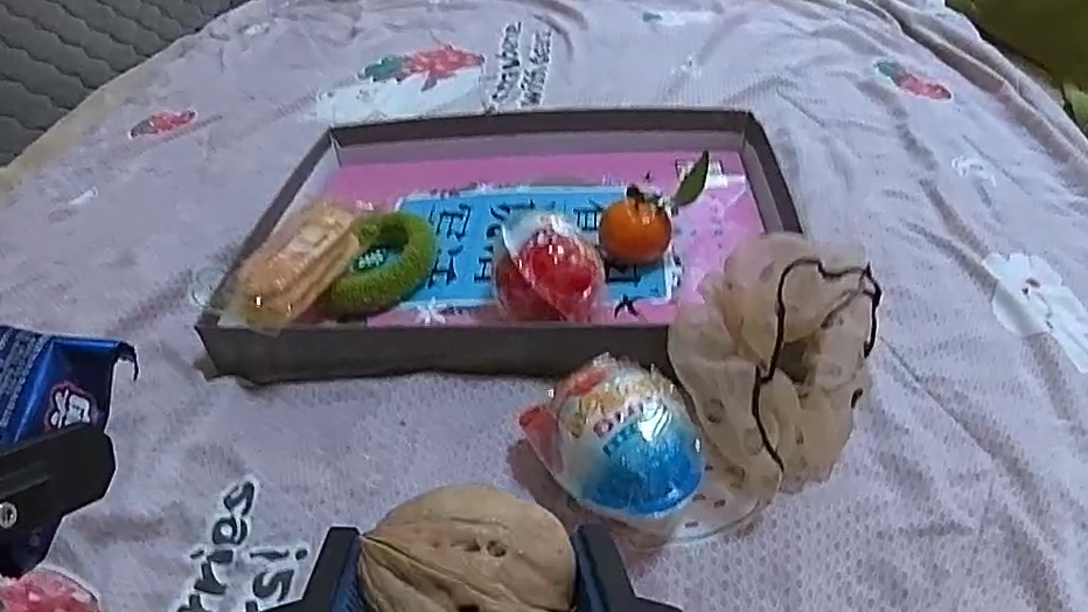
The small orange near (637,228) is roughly 4 centimetres across.
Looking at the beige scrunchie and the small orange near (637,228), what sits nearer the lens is the beige scrunchie.
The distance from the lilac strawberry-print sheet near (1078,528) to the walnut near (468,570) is 26 centimetres.
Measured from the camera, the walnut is 10 centimetres away.
